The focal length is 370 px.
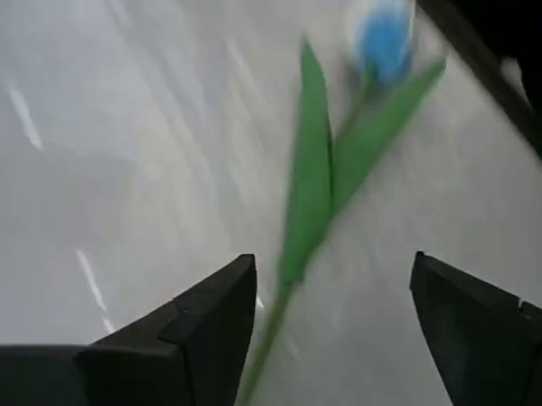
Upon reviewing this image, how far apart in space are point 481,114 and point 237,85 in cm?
11.5

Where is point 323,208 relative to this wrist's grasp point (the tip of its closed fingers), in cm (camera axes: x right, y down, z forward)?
(0.0, -1.8, 2.7)

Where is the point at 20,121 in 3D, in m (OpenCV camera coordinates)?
(-0.092, -0.030, 0.142)

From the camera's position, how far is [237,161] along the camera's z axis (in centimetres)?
14.5

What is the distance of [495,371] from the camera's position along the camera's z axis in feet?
0.21

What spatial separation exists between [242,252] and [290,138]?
0.05m

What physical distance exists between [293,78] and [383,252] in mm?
85

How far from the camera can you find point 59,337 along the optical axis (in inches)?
4.65

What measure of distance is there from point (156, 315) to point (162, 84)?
0.11m

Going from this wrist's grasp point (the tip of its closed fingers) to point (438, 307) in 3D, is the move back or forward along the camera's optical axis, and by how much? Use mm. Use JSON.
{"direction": "back", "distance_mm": 23}

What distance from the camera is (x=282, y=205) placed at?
14.1 cm

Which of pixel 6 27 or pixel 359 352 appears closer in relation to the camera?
pixel 359 352

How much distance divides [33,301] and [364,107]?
139 millimetres

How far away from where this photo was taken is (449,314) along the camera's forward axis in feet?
0.26

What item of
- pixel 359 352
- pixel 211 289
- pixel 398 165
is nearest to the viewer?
pixel 211 289

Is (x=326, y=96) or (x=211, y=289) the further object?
(x=326, y=96)

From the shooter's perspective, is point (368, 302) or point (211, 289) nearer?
point (211, 289)

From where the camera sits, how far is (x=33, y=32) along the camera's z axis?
15.6 cm

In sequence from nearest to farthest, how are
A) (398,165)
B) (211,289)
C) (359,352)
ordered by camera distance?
(211,289)
(359,352)
(398,165)

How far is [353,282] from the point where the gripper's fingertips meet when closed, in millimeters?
28

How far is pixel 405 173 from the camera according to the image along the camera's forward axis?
0.495 feet

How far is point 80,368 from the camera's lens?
3.6cm

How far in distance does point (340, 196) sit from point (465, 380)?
3.08 inches

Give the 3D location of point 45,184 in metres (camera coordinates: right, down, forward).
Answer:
(-0.079, -0.007, 0.135)

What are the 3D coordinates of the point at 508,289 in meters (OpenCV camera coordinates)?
(0.095, 0.035, 0.137)

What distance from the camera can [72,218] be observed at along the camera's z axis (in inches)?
5.18

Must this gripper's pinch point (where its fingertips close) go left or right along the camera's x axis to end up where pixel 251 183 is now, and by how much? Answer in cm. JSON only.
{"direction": "left", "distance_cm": 2.7}
